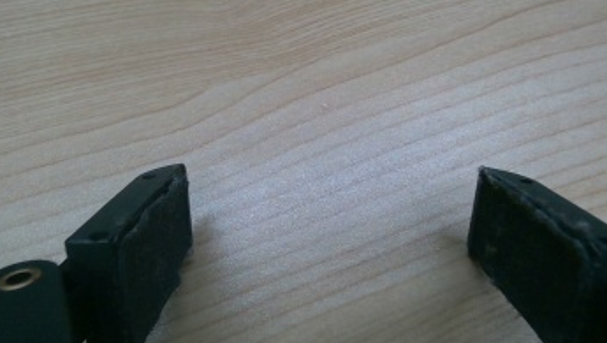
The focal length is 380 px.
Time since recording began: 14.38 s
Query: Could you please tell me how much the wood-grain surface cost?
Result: I can't tell what the surface cost from this photo.
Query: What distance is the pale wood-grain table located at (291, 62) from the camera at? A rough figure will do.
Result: 0.14 m
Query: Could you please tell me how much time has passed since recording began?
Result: 14.38 s
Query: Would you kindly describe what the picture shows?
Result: Two black gripper fingers are held apart over a bare, pale surface with a wood-grain pattern.
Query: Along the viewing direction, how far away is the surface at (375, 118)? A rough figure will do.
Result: 0.14 m
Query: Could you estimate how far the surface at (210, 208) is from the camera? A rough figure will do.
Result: 0.12 m
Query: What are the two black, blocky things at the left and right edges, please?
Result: The gripper's fingers
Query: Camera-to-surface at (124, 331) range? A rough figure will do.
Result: 0.07 m
